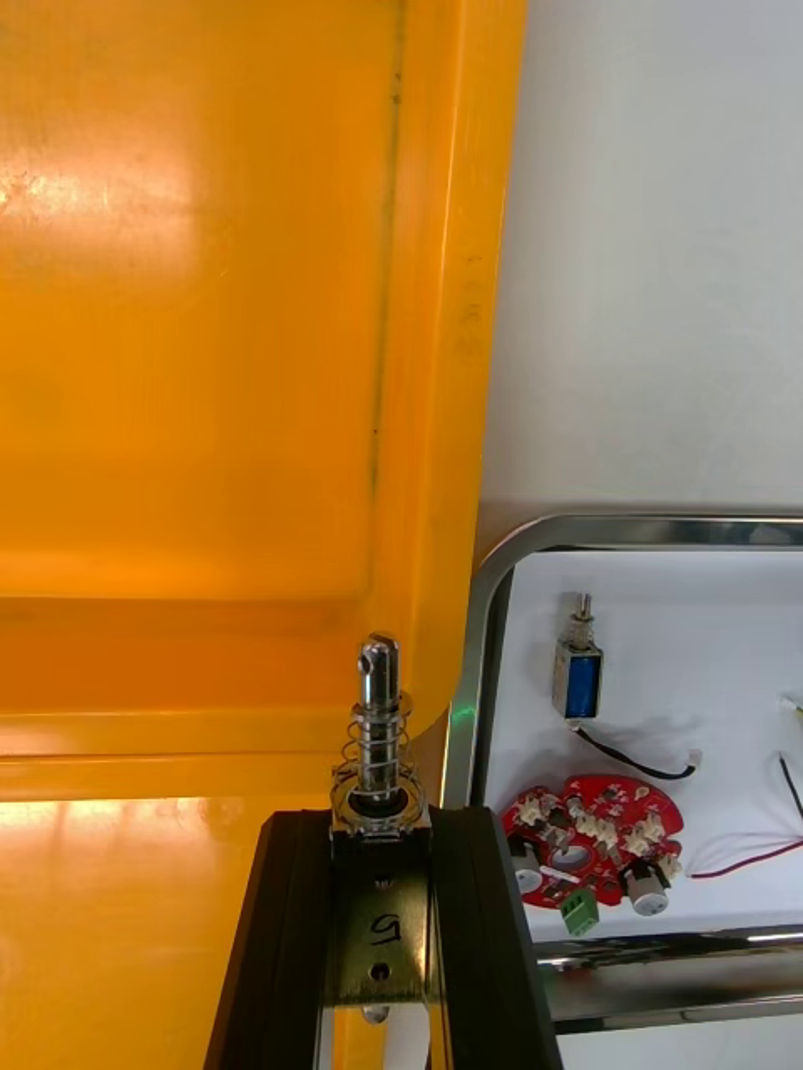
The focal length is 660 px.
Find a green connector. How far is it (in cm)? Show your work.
Position in the image: (581, 912)
Endpoints: (564, 917), (598, 906)
Span in the image = sqrt((598 - 564)^2 + (917 - 906)^2) = 36 px
Actual span: about 1.6 cm
Depth = focal length * actual span / span in the image = 660 * 1.6 / 36 = 29.3 cm
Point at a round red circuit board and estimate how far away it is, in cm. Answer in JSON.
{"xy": [593, 833], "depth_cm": 28.4}
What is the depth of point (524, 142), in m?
0.217
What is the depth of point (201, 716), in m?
0.191
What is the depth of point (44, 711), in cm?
18.6
